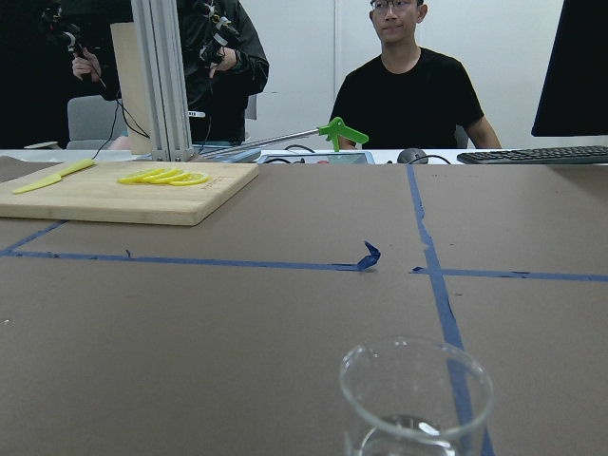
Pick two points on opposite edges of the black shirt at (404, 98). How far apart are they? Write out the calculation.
Physical size ≈ 51.5 cm
Opposite edges: (336, 100), (476, 97)
Apparent size = √((476 − 336)² + (100 − 97)²) = 140 px
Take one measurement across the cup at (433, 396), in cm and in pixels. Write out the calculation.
Physical size ≈ 7.5 cm
Opposite edges: (344, 396), (493, 396)
Apparent size = 493 − 344 = 149 px
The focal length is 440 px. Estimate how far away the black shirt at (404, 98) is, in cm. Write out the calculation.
Distance from the camera = focal length × physical size ÷ apparent size = 440 × 51.5 ÷ 140 = 161.9 cm
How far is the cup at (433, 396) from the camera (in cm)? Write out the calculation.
Distance from the camera = focal length × physical size ÷ apparent size = 440 × 7.5 ÷ 149 = 22.1 cm
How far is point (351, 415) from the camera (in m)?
0.21
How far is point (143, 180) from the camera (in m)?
0.58
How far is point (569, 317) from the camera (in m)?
0.29
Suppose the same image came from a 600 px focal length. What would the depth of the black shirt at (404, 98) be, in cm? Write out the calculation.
Distance from the camera = focal length × physical size ÷ apparent size = 600 × 51.5 ÷ 140 = 220.7 cm
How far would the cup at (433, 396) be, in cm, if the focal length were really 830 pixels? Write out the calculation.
Distance from the camera = focal length × physical size ÷ apparent size = 830 × 7.5 ÷ 149 = 41.8 cm
